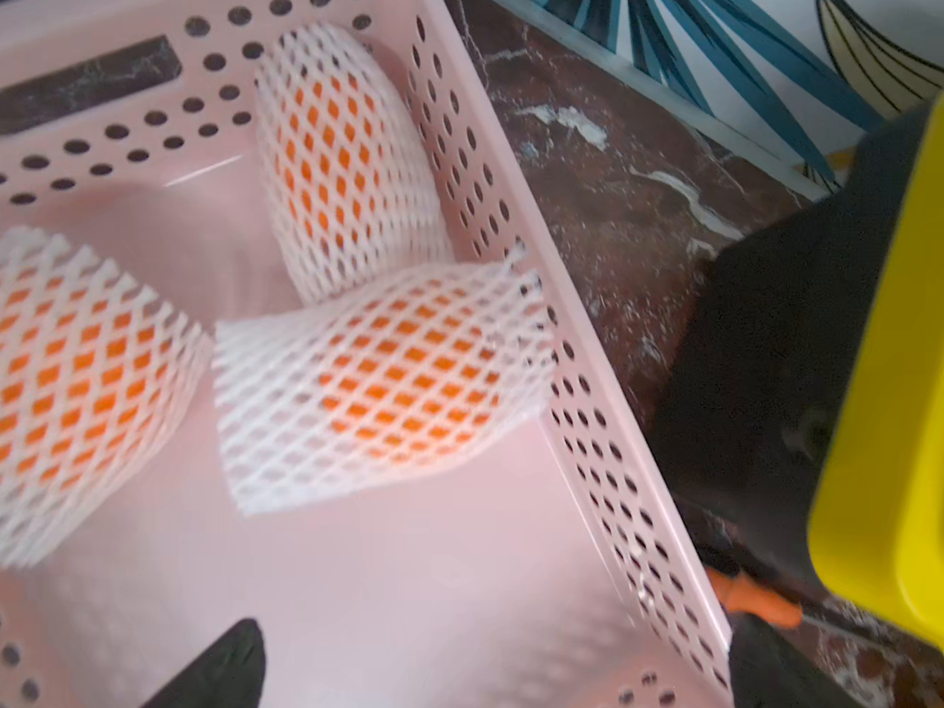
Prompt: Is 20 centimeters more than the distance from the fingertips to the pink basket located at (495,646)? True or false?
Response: True

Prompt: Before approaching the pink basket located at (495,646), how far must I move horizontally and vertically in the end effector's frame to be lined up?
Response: Left 0.1 centimeters, down 14.3 centimeters

